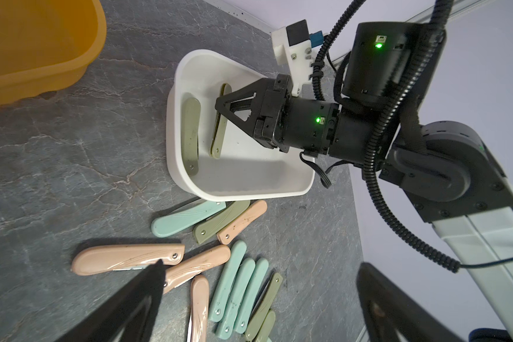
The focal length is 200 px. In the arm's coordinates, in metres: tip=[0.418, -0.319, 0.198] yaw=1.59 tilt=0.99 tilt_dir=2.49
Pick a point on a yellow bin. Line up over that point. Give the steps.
Yellow bin: pixel (38, 32)
Going straight down, the gripper lands at: (148, 243)
Offset right in the image ≈ -0.115 m
Offset up in the image ≈ 0.181 m
Image right, in the arm's axes = (cos(yaw), sin(yaw)) = (cos(1.59), sin(1.59)) = (-0.019, 1.000)
Image up, in the arm's axes = (-sin(yaw), cos(yaw)) = (-1.000, -0.019)
Move = offset right × image right + offset up × image up = -0.115 × (-0.019, 1.000) + 0.181 × (-1.000, -0.019) = (-0.179, -0.118) m
New position = tip + move = (0.418, -0.319) + (-0.179, -0.118) = (0.239, -0.437) m
Distance to move = √((-0.179)² + (-0.118)²) = 0.214 m
Lined up already (within 0.02 m)? 0.214 ≥ 0.02, so no
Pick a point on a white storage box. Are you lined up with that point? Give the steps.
White storage box: pixel (255, 171)
Going straight down, the gripper lands at: (148, 243)
Offset right in the image ≈ 0.159 m
Offset up in the image ≈ 0.096 m
Image right, in the arm's axes = (cos(yaw), sin(yaw)) = (cos(1.59), sin(1.59)) = (-0.019, 1.000)
Image up, in the arm's axes = (-sin(yaw), cos(yaw)) = (-1.000, -0.019)
Move = offset right × image right + offset up × image up = 0.159 × (-0.019, 1.000) + 0.096 × (-1.000, -0.019) = (-0.099, 0.157) m
New position = tip + move = (0.418, -0.319) + (-0.099, 0.157) = (0.319, -0.162) m
Distance to move = √((-0.099)² + 0.157²) = 0.186 m
Lined up (within 0.02 m)? 0.186 ≥ 0.02, so no
